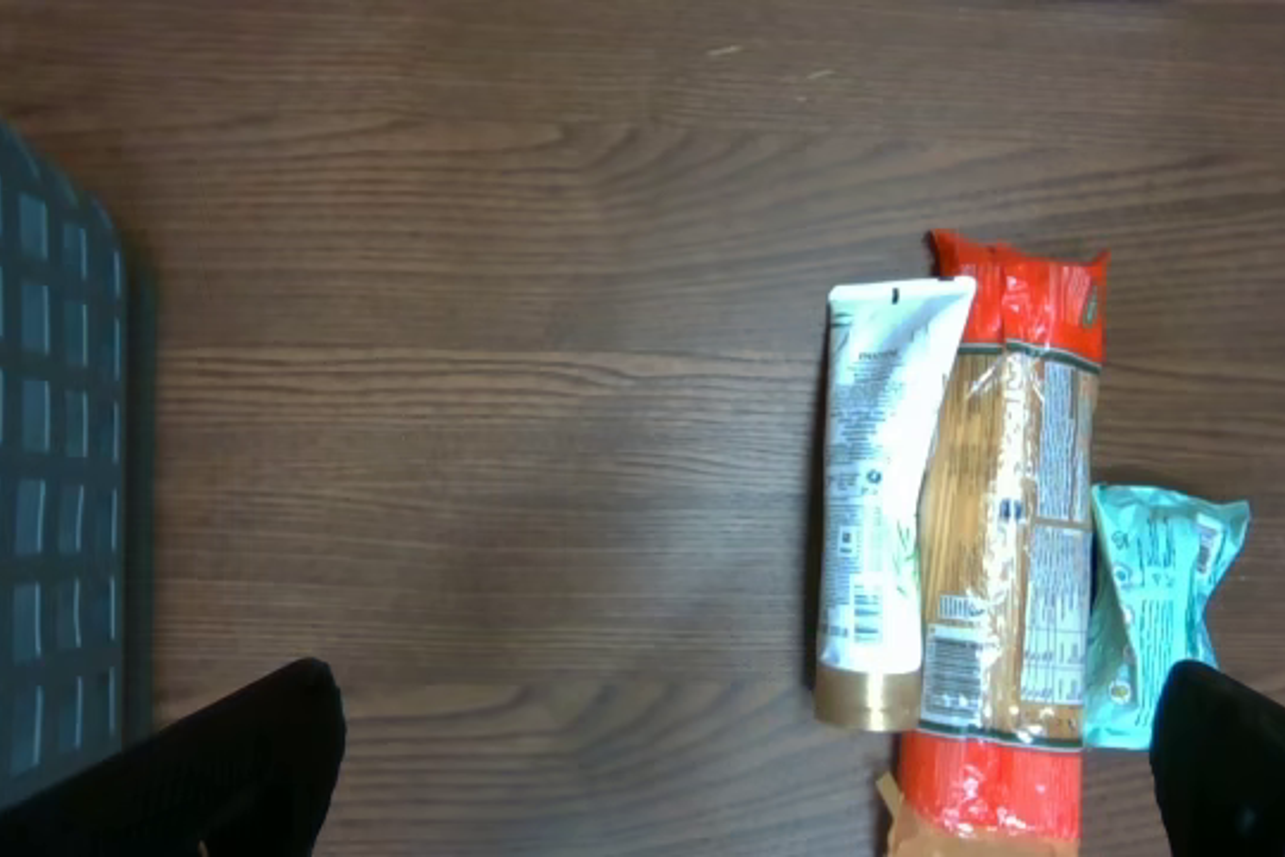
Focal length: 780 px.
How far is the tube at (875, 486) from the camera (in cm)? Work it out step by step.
Actual size ~ 20.9 cm
Edge pixels: (844, 724), (903, 281)
Apparent size = sqrt((903 - 844)**2 + (724 - 281)**2) = 447 px
Depth = focal length * actual size / apparent size = 780 * 20.9 / 447 = 36.5 cm
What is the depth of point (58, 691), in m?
0.291
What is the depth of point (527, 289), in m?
0.391
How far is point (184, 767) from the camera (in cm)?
6.9
